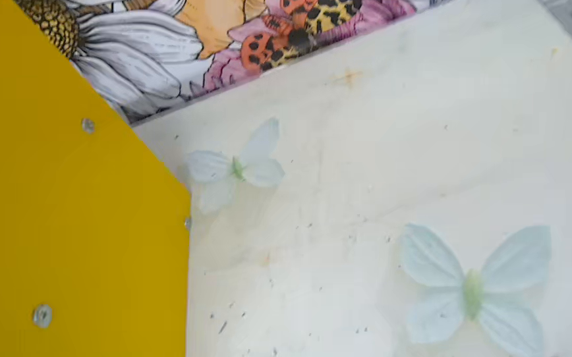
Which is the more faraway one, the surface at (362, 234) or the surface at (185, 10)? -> The surface at (185, 10)
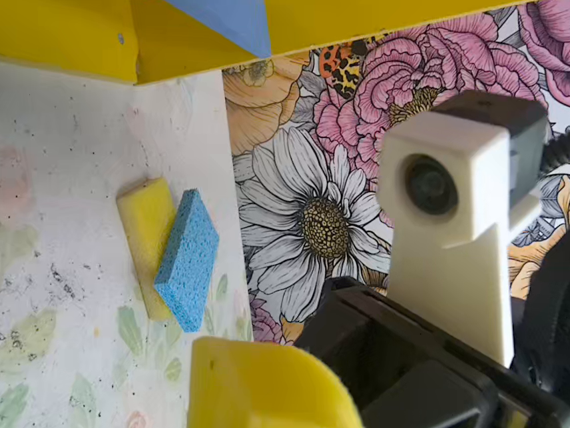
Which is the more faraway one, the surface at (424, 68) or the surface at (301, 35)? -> The surface at (424, 68)
